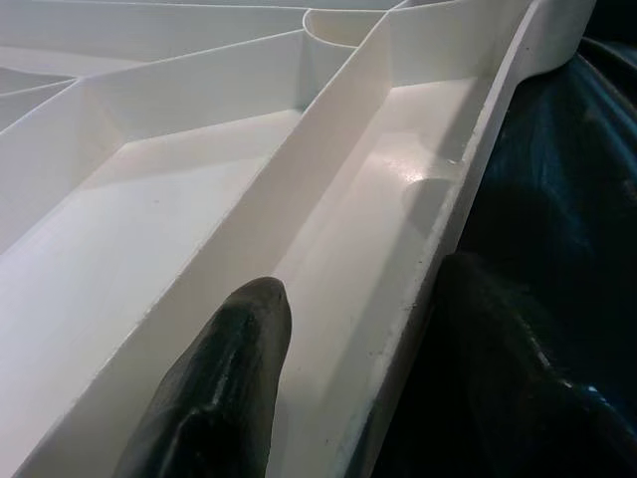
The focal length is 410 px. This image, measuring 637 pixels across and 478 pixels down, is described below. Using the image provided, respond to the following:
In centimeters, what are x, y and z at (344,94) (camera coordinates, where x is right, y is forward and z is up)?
(0.9, 16.5, 5.9)

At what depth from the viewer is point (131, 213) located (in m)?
0.183

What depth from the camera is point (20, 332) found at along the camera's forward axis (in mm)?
145

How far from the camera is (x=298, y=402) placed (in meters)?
0.104

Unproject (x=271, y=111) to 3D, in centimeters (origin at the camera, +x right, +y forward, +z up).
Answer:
(-2.6, 20.9, 6.6)

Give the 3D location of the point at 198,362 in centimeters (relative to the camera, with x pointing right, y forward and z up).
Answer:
(-2.0, 6.4, -2.0)

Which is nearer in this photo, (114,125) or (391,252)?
(391,252)

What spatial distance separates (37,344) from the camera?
140mm

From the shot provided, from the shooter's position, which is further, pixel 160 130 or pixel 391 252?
pixel 160 130

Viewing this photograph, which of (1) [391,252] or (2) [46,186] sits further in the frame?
(2) [46,186]

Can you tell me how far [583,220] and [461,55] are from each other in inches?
4.00

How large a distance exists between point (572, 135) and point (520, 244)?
0.061 metres

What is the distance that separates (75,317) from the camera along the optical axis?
146mm

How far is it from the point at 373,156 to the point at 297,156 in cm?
3.9

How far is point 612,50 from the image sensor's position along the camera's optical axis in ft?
0.626

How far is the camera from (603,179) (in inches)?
5.46

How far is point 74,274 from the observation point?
0.533ft

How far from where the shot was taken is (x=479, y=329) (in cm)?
7.4

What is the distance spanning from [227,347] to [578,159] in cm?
14.4

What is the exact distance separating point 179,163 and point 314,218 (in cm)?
9.1

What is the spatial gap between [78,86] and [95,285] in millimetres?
109
